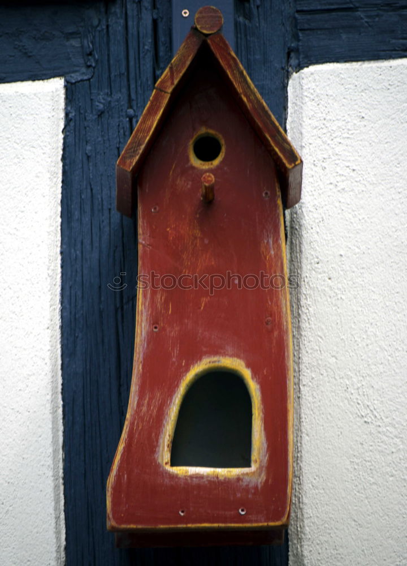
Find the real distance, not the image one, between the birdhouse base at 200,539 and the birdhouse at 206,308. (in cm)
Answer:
~21.2 centimeters
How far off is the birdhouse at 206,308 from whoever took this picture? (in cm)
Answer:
~72.6 centimeters
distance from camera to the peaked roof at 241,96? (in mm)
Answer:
~725 millimeters
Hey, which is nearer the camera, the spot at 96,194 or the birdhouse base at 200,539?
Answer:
The birdhouse base at 200,539
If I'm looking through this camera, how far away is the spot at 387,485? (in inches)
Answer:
~31.0 inches
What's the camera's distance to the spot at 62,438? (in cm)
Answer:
~82.9 centimeters
